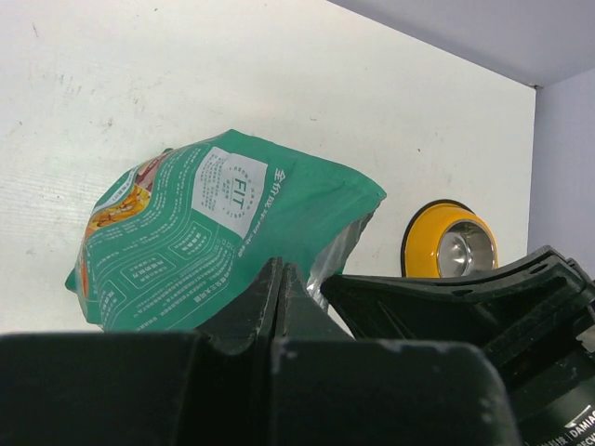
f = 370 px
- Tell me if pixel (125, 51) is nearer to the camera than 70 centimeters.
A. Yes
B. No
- A. Yes
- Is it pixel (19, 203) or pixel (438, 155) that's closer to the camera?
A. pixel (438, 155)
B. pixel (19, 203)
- B. pixel (19, 203)
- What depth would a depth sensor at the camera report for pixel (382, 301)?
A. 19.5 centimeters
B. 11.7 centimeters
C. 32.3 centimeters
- A. 19.5 centimeters
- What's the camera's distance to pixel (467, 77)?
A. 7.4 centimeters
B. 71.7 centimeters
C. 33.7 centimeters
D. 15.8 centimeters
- B. 71.7 centimeters
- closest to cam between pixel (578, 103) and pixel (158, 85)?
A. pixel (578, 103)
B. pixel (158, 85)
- B. pixel (158, 85)
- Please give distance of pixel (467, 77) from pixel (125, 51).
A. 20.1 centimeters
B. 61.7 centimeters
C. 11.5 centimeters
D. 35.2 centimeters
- B. 61.7 centimeters
